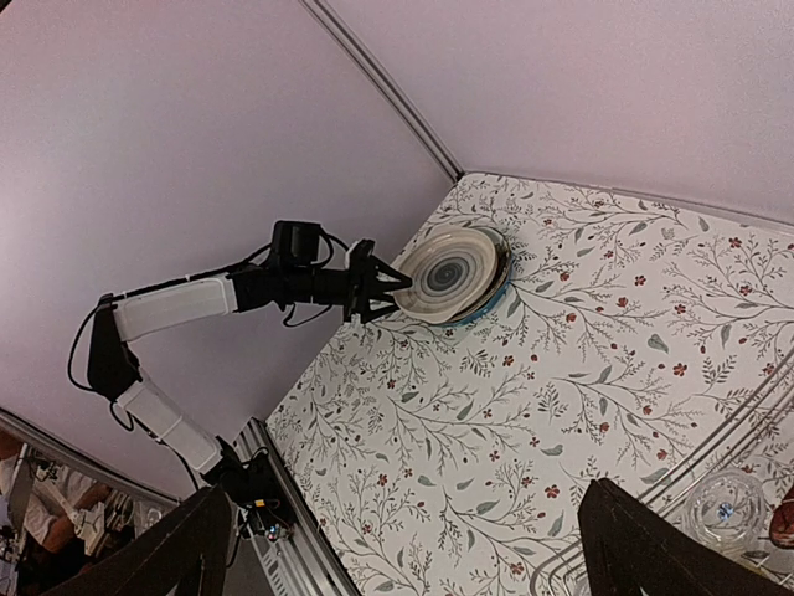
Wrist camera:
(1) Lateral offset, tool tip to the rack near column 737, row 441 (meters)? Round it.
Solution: right by 0.34 meters
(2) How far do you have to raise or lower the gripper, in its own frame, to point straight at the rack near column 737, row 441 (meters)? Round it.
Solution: down by 0.18 meters
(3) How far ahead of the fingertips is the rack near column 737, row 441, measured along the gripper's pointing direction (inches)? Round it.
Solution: ~6 inches
